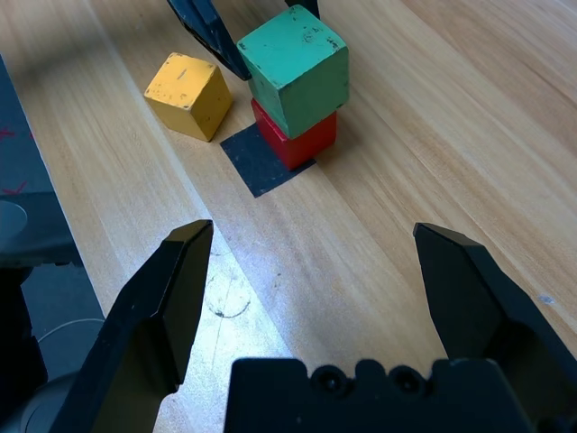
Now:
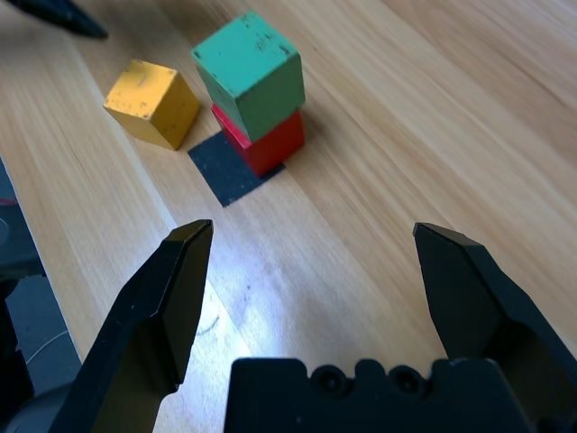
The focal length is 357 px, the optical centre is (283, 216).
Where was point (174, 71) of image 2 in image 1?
[213, 65]
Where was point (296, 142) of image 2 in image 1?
[327, 137]
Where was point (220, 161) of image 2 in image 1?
[252, 154]
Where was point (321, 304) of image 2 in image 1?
[349, 292]
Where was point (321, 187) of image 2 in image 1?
[349, 181]
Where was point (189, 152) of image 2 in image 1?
[222, 143]
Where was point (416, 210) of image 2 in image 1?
[440, 205]
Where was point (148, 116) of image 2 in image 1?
[188, 107]
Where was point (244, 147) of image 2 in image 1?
[282, 139]
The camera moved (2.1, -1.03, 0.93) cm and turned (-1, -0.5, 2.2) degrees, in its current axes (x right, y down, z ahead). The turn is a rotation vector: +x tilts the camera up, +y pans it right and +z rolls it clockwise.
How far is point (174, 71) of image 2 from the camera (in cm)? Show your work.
Match in image 1: (213, 65)
Lens distortion: small
Without the rotation = (213, 65) rotated by (1, 0.5, -2.2) degrees = (210, 61)
Parallax in x = 210 − 174 = 36 px
Pixels from centre = 210 − 283 = -73 px
Depth = (focal length × move right − pixels from centre × move ahead) ÷ parallax = (357 × 2.1 − (-73) × 0.93) ÷ 36 = (749.7 − (-67.89)) ÷ 36 = 817.59 ÷ 36 = 22.7 cm
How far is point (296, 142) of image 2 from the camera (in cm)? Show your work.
Match in image 1: (327, 137)
Lens distortion: small
Without the rotation = (327, 137) rotated by (1, 0.5, -2.2) degrees = (327, 129)
Parallax in x = 327 − 296 = 31 px
Pixels from centre = 327 − 283 = 44 px
Depth = (focal length × move right − pixels from centre × move ahead) ÷ parallax = (357 × 2.1 − 44 × 0.93) ÷ 31 = (749.7 − 40.92) ÷ 31 = 708.78 ÷ 31 = 22.9 cm
